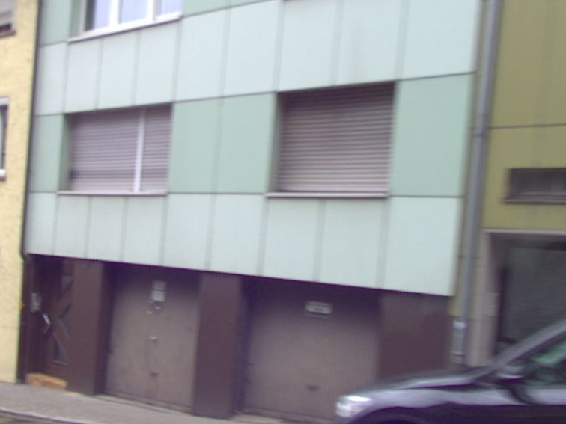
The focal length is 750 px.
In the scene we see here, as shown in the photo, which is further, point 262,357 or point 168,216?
point 168,216

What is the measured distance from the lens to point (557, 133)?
8.17m

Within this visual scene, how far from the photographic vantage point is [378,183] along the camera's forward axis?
9445 millimetres

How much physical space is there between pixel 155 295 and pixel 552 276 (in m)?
5.95

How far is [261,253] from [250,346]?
1.40m

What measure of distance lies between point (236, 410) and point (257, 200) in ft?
9.46

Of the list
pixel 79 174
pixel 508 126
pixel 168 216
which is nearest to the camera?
pixel 508 126

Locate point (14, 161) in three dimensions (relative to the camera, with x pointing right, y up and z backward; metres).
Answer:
(-5.09, 0.95, -13.80)

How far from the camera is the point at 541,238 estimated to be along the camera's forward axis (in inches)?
334

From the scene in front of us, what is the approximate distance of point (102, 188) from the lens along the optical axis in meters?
12.5

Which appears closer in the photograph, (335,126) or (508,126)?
(508,126)

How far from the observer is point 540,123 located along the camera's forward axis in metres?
8.30

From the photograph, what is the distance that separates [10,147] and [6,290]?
2.64m

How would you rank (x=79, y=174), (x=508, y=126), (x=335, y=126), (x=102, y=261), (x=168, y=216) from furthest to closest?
(x=79, y=174) > (x=102, y=261) > (x=168, y=216) > (x=335, y=126) > (x=508, y=126)

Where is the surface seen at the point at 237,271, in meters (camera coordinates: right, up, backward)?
(-0.64, -0.80, -10.33)

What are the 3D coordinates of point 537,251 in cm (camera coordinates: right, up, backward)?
(274, -44, -854)

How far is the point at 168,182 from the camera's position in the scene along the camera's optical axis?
37.0 feet

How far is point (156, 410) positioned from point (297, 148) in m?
4.38

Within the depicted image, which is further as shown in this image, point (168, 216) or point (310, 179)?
point (168, 216)

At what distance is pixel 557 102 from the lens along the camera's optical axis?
8.22 metres

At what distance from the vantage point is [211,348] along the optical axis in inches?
415

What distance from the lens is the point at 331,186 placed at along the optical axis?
389 inches

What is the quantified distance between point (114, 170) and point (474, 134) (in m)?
6.11
